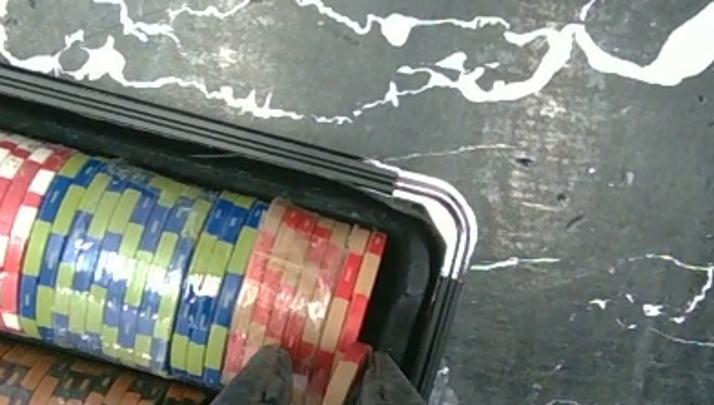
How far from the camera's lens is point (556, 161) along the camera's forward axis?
0.192 m

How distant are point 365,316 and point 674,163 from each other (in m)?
0.090

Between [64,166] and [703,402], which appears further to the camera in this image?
[703,402]

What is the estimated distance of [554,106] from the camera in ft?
0.627

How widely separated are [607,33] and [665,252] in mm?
55

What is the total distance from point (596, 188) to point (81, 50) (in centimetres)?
12.7

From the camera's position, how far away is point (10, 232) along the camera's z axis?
0.467 ft

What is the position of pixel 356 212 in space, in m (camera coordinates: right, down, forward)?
(0.000, 0.002, 0.164)

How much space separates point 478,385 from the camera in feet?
0.645

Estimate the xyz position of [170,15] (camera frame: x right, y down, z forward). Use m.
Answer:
(-0.044, -0.043, 0.186)

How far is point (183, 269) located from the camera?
144 mm

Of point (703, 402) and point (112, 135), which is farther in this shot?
point (703, 402)

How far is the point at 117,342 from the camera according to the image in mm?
147

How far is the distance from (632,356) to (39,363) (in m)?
0.141

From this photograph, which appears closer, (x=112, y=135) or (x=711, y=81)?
(x=112, y=135)

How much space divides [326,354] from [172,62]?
0.083 m

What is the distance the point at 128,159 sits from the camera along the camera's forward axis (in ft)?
0.535

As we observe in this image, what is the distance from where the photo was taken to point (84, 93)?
152 mm

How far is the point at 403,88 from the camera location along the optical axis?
0.190m

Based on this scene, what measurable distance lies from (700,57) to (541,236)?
0.056 m

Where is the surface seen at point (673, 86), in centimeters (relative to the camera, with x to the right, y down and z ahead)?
(7.5, -2.7, 19.2)
